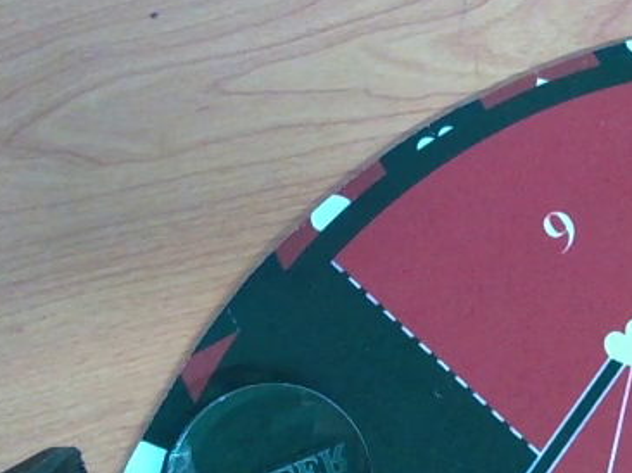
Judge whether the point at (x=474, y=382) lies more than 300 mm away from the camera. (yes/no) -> No.
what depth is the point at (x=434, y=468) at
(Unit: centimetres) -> 20.1
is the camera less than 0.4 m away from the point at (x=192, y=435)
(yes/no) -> Yes.
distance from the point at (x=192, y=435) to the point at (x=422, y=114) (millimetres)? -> 126
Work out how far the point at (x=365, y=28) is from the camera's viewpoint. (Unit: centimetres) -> 23.6
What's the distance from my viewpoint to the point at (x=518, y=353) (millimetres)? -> 207
